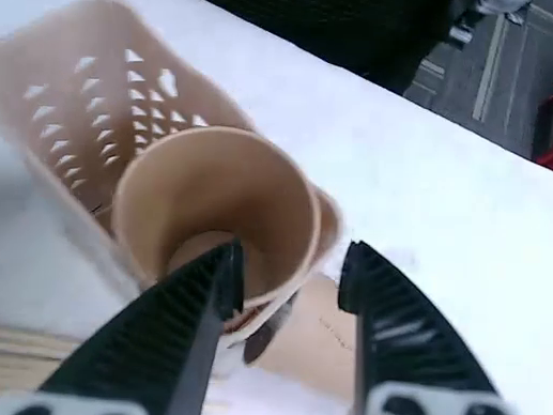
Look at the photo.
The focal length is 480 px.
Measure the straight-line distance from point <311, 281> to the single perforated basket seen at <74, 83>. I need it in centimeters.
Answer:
approximately 16.0 centimeters
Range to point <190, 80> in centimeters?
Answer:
approximately 21.7 centimeters
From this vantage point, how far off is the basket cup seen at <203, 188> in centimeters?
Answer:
approximately 21.3 centimeters
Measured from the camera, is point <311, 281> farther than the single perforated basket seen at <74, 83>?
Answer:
yes
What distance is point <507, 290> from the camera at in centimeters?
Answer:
approximately 37.7 centimeters
